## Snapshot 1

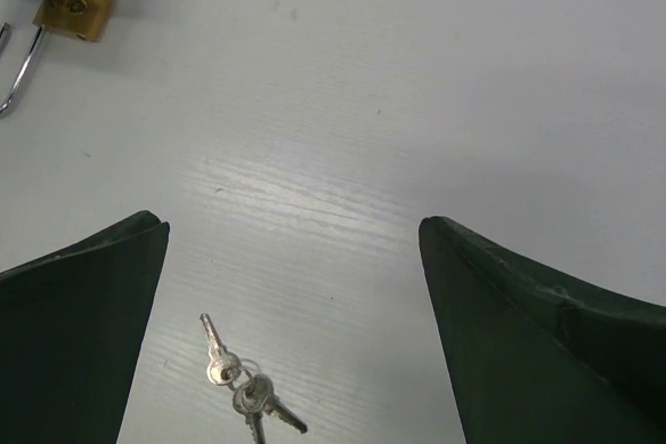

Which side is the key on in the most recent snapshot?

left

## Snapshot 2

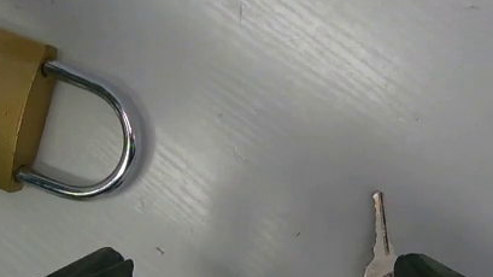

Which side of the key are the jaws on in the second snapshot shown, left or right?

left

